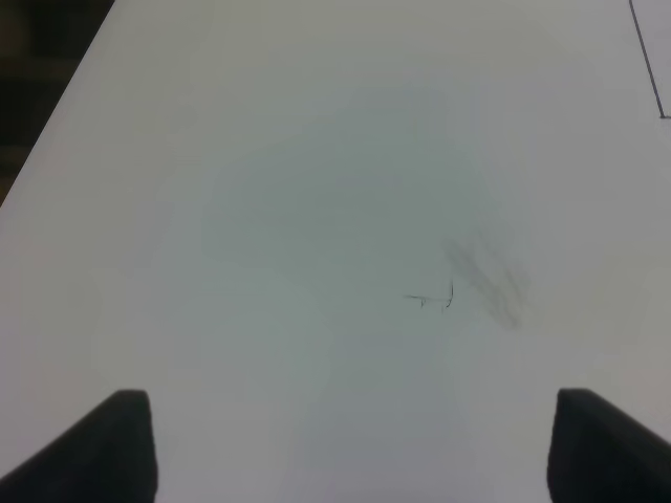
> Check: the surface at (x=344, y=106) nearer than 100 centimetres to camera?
Yes
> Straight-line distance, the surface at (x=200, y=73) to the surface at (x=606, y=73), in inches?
12.5
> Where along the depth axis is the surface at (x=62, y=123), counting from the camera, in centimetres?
48.7
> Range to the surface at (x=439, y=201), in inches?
17.1
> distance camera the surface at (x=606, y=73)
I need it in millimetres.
498
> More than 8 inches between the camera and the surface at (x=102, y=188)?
Yes
